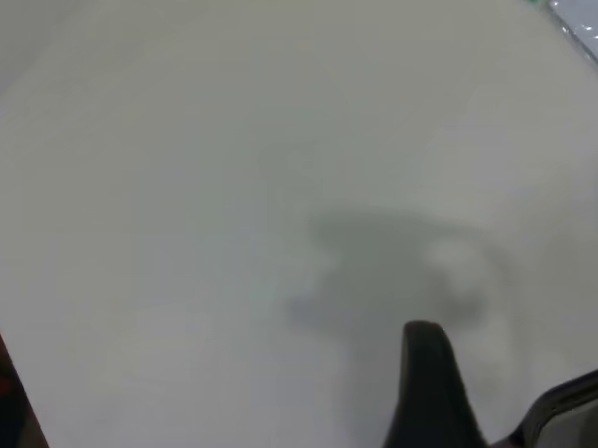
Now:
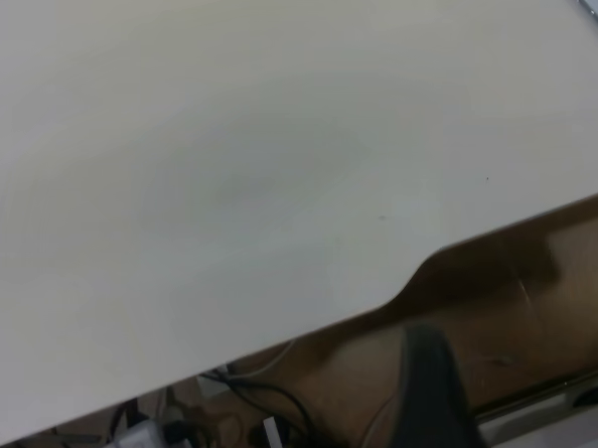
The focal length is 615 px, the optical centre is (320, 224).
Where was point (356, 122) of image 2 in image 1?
[468, 288]
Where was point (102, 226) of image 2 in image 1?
[268, 398]
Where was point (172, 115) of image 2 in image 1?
[308, 297]
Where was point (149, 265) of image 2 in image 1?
[311, 428]
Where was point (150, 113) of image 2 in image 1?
[290, 297]
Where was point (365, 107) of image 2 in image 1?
[475, 273]
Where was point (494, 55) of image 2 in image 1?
[591, 213]
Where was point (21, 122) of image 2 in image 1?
[187, 316]
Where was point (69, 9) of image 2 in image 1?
[206, 211]
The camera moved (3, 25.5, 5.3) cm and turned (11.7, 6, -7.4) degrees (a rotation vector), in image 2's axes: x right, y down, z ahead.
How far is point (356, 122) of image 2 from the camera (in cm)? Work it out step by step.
Same point in image 1: (468, 288)
Lens distortion: small
Corrected for the turn = (468, 288) rotated by (-11.7, -6, 7.4) degrees = (389, 432)
Disparity in y = 432 - 122 = 310 px
Pixels from centre = 432 - 224 = 208 px
Depth = (focal length * move down - pixels from centre * move ahead) / disparity = (615 * 25.5 - 208 * 5.3) / 310 = (15682.5 - 1102.4) / 310 = 14580.1 / 310 = 47.0 cm
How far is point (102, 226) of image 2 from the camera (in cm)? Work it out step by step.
Same point in image 1: (268, 398)
Lens distortion: small
Corrected for the turn = (268, 398) rotated by (-11.7, -6, 7.4) degrees = (162, 535)
Disparity in y = 535 - 226 = 309 px
Pixels from centre = 535 - 224 = 311 px
Depth = (focal length * move down - pixels from centre * move ahead) / disparity = (615 * 25.5 - 311 * 5.3) / 309 = (15682.5 - 1648.3) / 309 = 14034.2 / 309 = 45.4 cm
